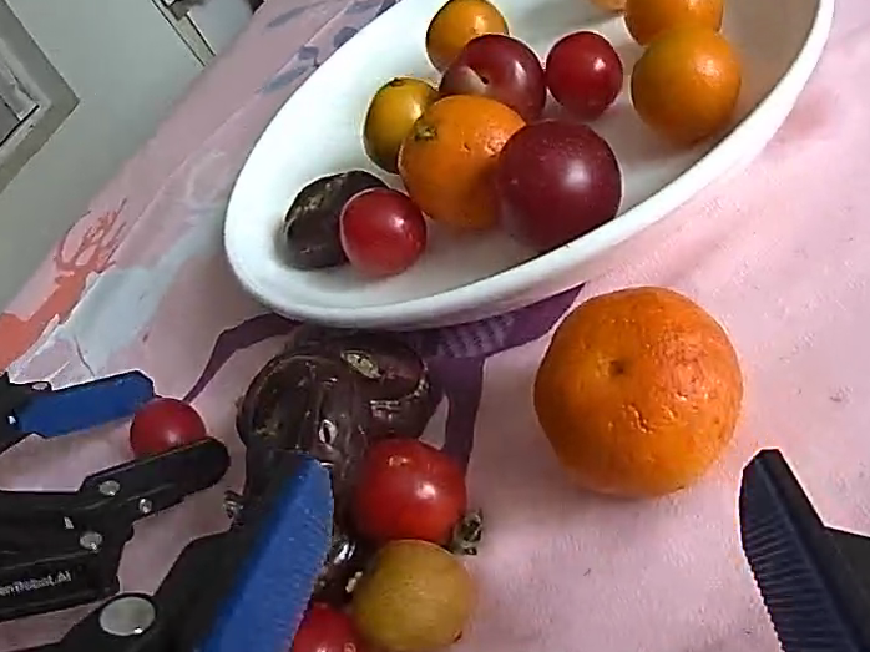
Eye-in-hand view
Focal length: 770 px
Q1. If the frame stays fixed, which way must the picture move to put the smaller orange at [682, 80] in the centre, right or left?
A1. left

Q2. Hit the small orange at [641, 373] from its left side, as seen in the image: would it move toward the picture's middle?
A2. no

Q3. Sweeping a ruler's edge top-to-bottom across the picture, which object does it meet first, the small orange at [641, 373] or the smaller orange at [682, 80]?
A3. the smaller orange

